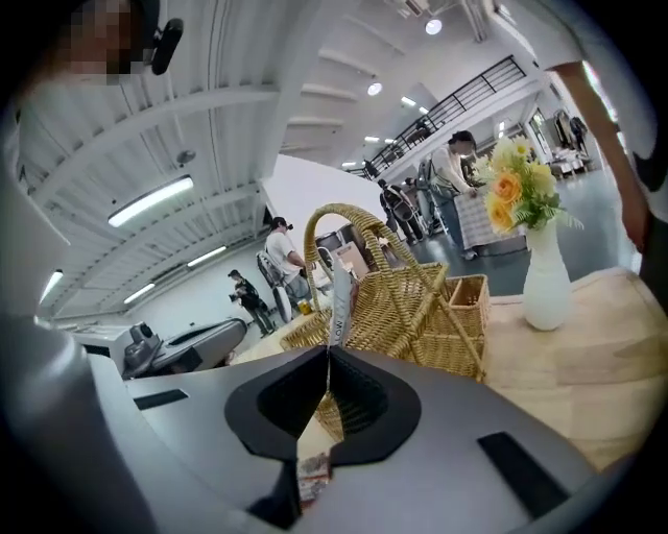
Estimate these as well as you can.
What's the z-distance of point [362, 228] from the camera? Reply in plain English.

Point [362, 228] lies at roughly 121 mm from the camera.

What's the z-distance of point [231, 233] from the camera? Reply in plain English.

Point [231, 233] lies at roughly 3893 mm from the camera.

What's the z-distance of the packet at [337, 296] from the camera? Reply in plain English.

The packet at [337, 296] lies at roughly 116 mm from the camera.

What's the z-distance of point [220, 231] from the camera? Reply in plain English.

Point [220, 231] lies at roughly 3562 mm from the camera.

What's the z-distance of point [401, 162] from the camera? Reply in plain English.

Point [401, 162] lies at roughly 4648 mm from the camera.

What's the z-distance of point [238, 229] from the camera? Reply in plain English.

Point [238, 229] lies at roughly 3987 mm from the camera.

